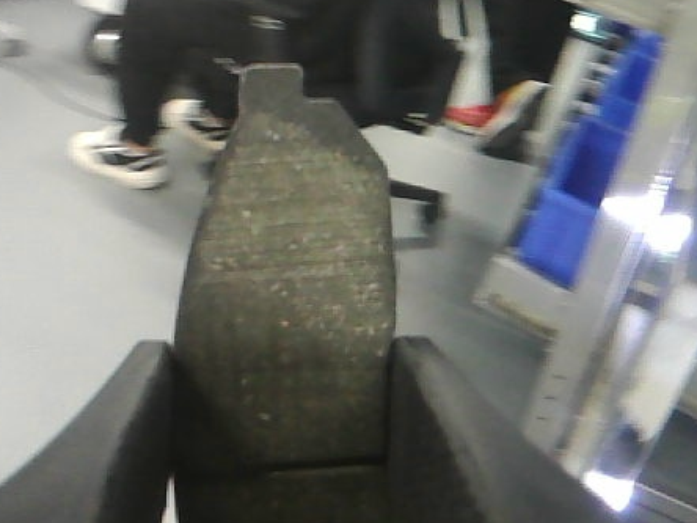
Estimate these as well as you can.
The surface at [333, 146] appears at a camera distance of thirteen centimetres.
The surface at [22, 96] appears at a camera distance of two hundred twenty-eight centimetres.
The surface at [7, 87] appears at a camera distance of two hundred thirty-one centimetres.
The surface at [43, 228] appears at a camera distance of one hundred eighty centimetres.
